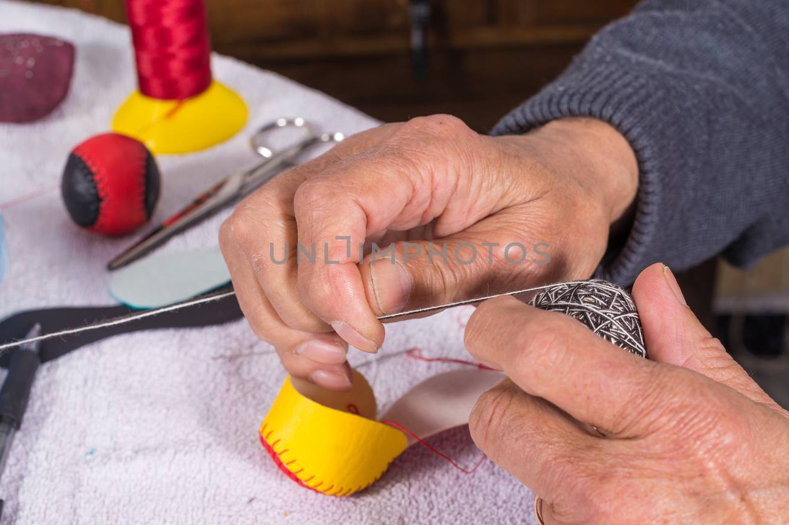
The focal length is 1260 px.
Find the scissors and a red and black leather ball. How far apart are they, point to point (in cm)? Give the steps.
Scissors: at (232, 185), depth ≈ 57.4 cm
Red and black leather ball: at (110, 184), depth ≈ 52.7 cm
Gap in the image plane ≈ 4.4 cm
Depth gap = 57.4 − 52.7 = 4.7 cm
Straight-line distance = √(gap in the image plane² + depth gap²) = √(4.4² + 4.7²) = 6.4 cm
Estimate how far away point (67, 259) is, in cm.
54.1
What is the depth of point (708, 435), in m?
0.368
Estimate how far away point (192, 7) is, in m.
0.597
